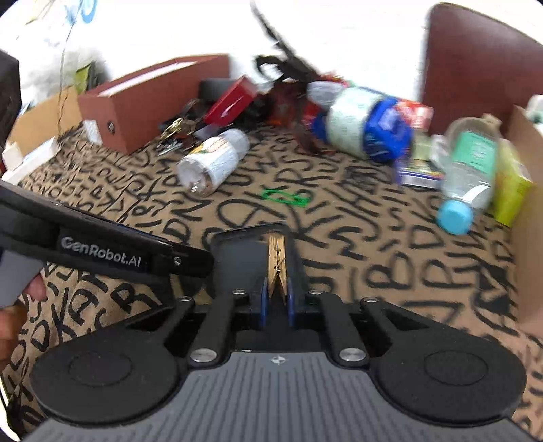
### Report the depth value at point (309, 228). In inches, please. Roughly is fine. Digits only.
9

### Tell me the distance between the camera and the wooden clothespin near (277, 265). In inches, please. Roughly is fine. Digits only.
5

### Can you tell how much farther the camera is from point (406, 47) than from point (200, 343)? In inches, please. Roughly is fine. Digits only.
9

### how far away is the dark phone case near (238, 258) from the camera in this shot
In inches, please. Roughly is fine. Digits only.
8

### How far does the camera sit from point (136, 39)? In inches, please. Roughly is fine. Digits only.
20

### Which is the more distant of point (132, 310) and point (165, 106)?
point (165, 106)

